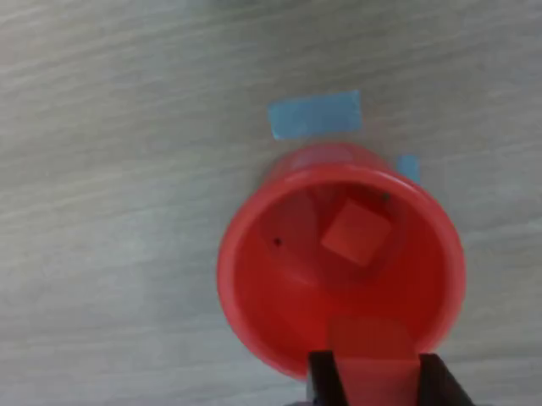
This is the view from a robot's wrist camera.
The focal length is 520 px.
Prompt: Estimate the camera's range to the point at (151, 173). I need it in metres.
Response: 0.268 meters

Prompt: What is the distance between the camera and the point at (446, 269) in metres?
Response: 0.195 meters

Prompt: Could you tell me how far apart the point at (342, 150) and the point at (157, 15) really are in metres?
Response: 0.106 meters

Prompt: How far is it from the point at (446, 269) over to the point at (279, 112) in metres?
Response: 0.109 meters

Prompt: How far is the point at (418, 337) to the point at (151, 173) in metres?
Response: 0.151 meters

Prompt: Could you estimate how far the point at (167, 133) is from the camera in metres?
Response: 0.260 meters

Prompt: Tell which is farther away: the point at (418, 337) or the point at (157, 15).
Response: the point at (157, 15)

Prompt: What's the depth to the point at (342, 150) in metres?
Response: 0.230 meters

